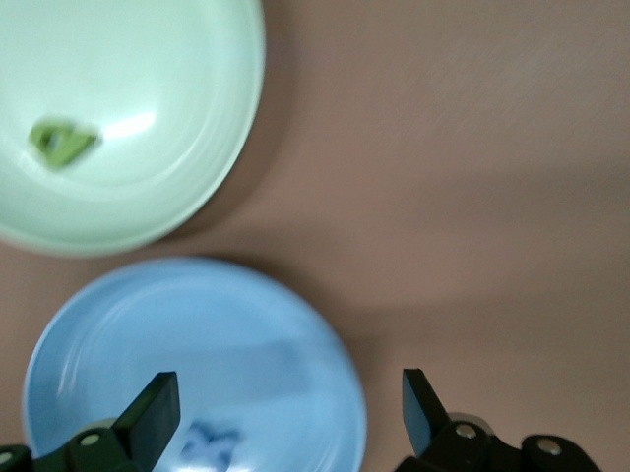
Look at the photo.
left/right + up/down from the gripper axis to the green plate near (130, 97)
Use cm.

9.3 centimeters left, then 13.1 centimeters up

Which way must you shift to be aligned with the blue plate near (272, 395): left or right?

Left

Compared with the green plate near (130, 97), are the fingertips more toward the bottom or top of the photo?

Bottom

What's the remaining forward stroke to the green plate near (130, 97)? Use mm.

Approximately 63 millimeters

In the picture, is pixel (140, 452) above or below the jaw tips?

Below

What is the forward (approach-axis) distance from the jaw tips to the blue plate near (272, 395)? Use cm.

Approximately 6.5 centimeters

